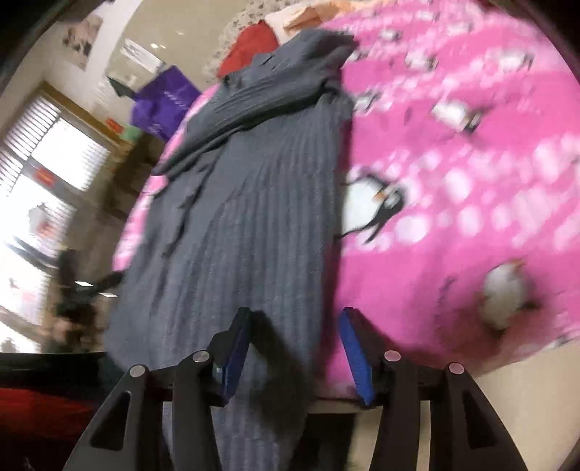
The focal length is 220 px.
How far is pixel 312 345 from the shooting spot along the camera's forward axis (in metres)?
0.11

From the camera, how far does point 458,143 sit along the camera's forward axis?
103 millimetres

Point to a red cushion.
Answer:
(250, 47)

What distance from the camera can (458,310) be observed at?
0.08 m

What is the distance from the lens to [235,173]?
0.706ft

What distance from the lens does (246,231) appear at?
0.14 meters

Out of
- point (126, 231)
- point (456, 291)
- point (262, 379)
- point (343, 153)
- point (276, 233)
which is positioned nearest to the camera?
point (456, 291)

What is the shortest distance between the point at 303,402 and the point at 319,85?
29.4cm

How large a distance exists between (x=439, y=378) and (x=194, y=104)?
779 mm

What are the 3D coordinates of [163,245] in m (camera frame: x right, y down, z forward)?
(-0.161, -0.014, 0.247)

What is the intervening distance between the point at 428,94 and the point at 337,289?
0.616 feet

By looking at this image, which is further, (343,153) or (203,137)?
(203,137)

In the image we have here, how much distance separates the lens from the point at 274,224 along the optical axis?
5.57 inches

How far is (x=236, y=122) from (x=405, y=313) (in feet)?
0.99

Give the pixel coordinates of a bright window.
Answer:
(36, 174)

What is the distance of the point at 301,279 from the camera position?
120 millimetres

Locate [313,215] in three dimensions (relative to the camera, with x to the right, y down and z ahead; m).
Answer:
(0.013, -0.025, 0.135)

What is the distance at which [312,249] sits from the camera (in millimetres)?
125

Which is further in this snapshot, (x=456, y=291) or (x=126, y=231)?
(x=126, y=231)
